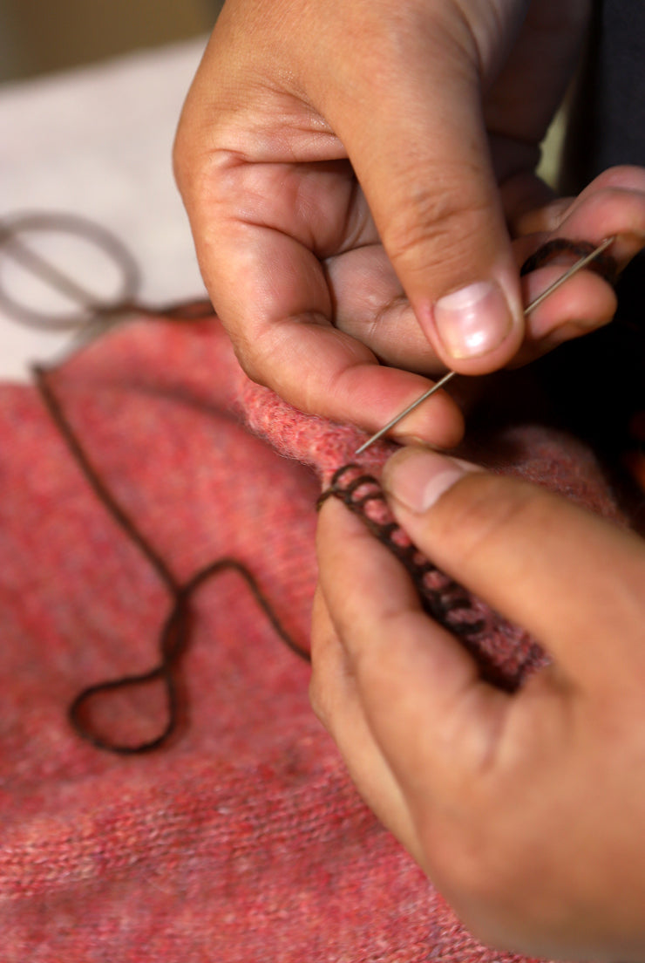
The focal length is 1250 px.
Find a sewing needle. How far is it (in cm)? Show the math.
Pixel: (452, 373)
Endpoints: (355, 453), (612, 237)
Span in pixels = √((612 − 355)² + (453 − 237)²) = 336 px
Real span ≈ 5.5 cm
Depth = focal length × real span ÷ span in pixels = 1250 × 5.5 ÷ 336 = 20.5 cm
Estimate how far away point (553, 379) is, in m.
0.27
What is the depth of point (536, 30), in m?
0.25
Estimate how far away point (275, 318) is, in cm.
22.9
